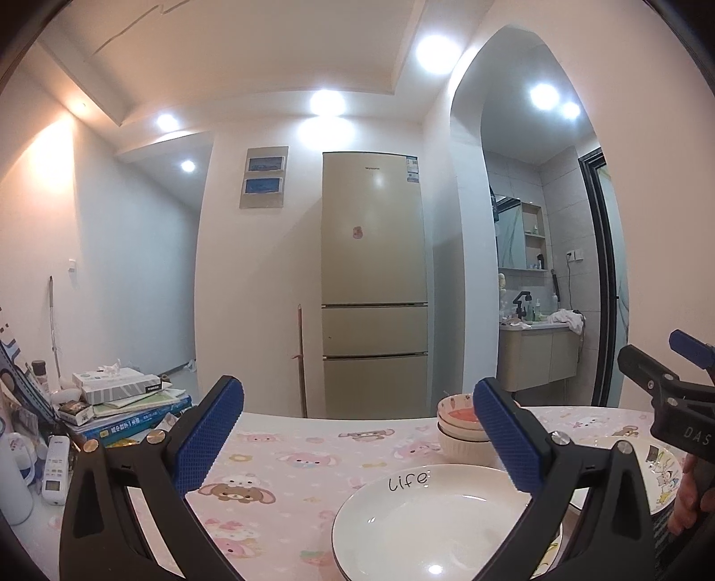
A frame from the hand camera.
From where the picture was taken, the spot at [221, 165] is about 1.74 meters away.
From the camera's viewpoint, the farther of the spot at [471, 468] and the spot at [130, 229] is the spot at [130, 229].
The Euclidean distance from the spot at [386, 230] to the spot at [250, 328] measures 1.07 meters.
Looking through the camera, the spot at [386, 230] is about 1.33 meters away.
